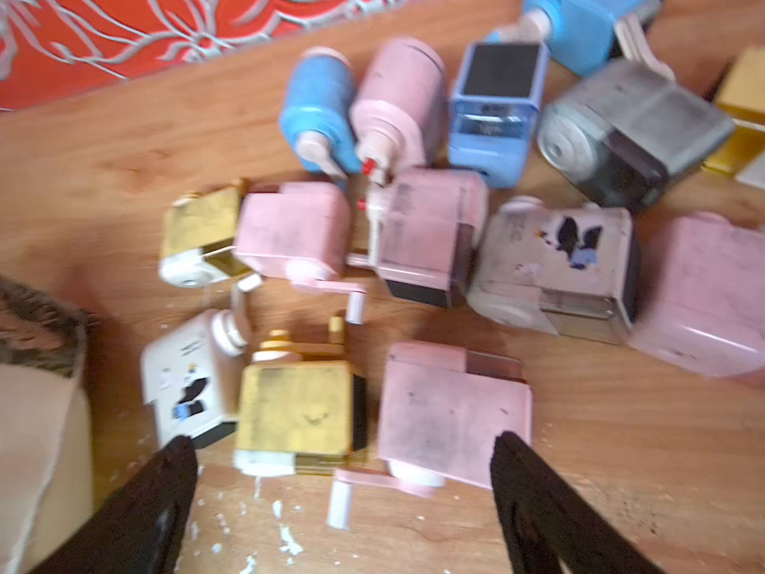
Query: Using column numbers that increase to the right, is the column of the pink sharpener @ column 749, row 302 the bigger number compared with the blue pencil sharpener @ column 500, row 77? Answer in JSON.
Result: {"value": "yes"}
Query: Passing an item from the spot of the pink sharpener @ column 749, row 302 to the spot of the blue pencil sharpener @ column 500, row 77, which image direction does it move: right or left? Answer in JSON.
Result: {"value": "left"}
